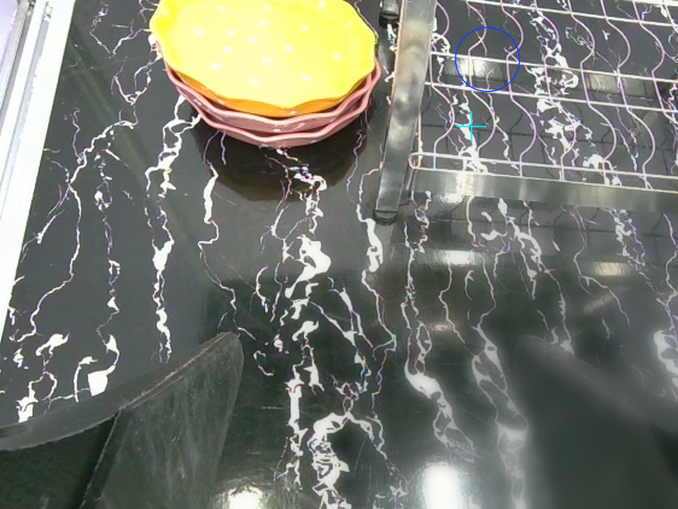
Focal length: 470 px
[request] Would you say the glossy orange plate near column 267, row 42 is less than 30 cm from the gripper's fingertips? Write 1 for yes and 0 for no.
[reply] 0
